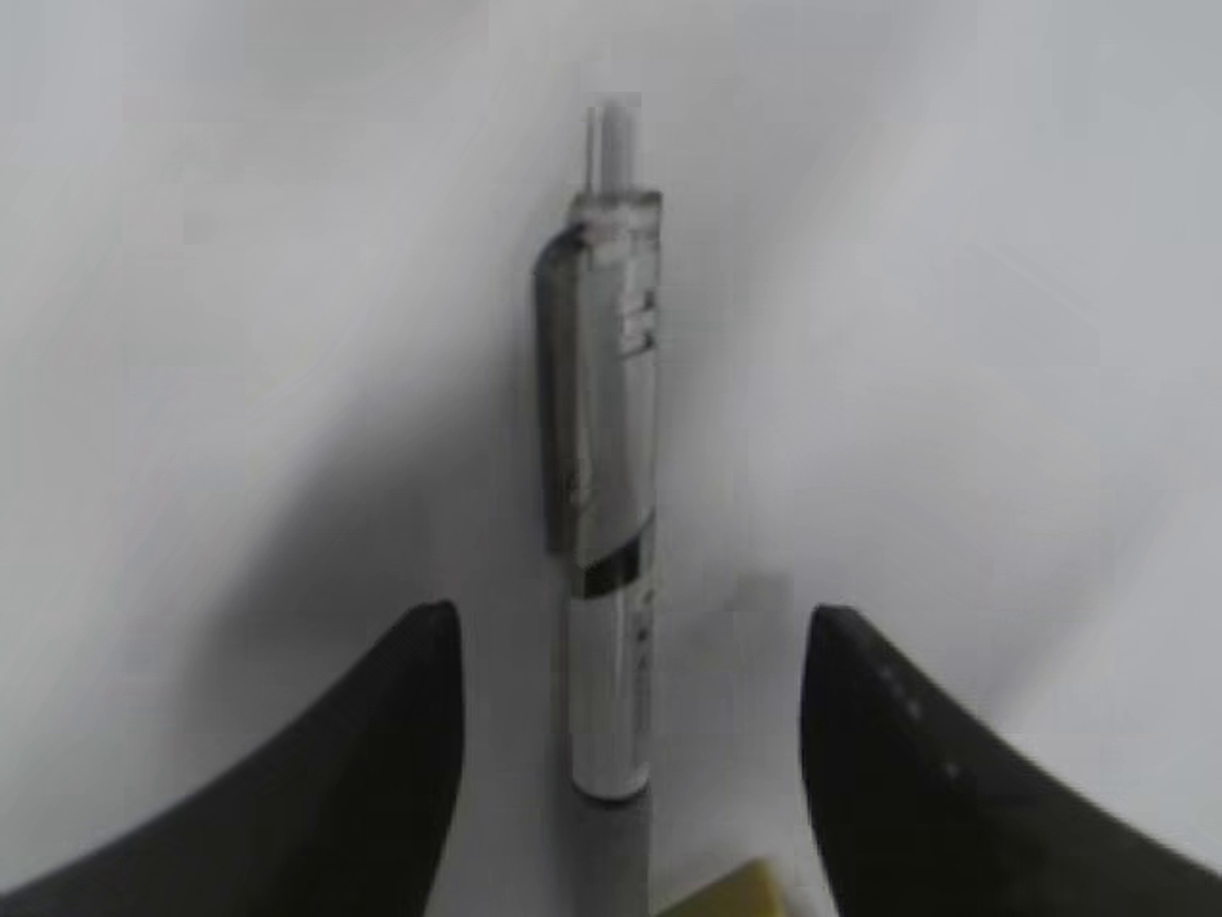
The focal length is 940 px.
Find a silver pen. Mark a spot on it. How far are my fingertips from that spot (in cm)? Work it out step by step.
Where the fingertips would meet: pixel (632, 699), depth ≈ 12.0 cm
Silver pen: pixel (596, 272), depth ≈ 11.8 cm
Forward = object depth − fingertip depth = 11.8 − 12.0 = -0.2 cm
Right of the fingertips ≈ -0.5 cm
Down from the fingertips ≈ -5.4 cm
Distance = √(forward² + right² + down²) = √((-0.2)² + (-0.5)² + (-5.4)²) = 5.4 cm
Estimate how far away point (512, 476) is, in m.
0.13
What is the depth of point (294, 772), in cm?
8.0
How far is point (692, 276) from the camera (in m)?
0.13
